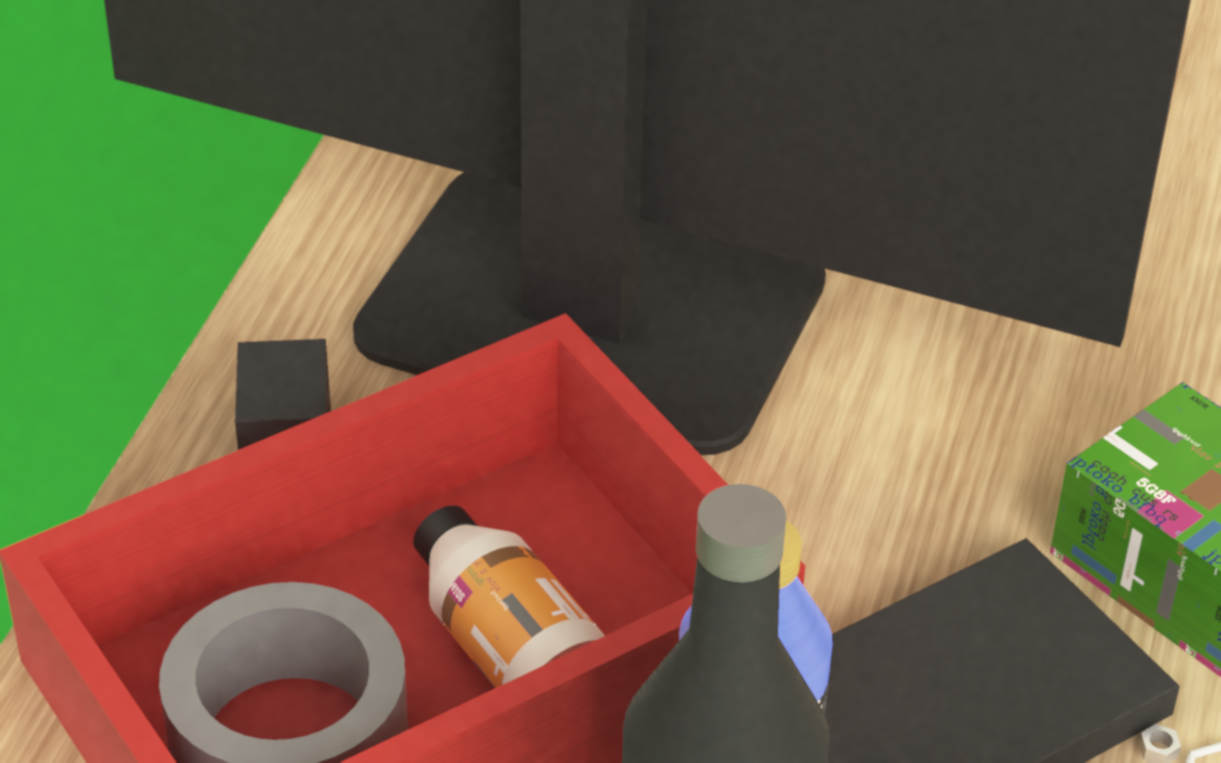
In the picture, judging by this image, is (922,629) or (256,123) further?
(256,123)

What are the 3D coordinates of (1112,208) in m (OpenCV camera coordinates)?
(0.235, -0.081, 1.261)

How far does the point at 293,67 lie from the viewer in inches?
55.21

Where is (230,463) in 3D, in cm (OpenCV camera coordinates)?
(-17.6, 3.8, 124.4)

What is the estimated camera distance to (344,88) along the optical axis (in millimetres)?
1398

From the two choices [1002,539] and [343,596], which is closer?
[343,596]

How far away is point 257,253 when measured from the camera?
4.819ft

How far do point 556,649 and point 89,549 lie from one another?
217 mm

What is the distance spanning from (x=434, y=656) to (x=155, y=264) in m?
1.556

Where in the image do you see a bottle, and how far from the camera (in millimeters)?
(498, 597), 1214 millimeters

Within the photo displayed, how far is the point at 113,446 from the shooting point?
8.365 feet

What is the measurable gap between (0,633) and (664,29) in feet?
4.207

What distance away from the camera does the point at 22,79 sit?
9.735 ft

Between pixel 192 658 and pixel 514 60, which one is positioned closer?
pixel 192 658

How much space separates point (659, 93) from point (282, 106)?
0.730 ft

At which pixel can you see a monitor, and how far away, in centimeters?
(713, 143), 132.8 centimeters

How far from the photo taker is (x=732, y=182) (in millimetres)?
1340

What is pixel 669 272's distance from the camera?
1.448m

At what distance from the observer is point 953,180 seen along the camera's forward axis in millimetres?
1286
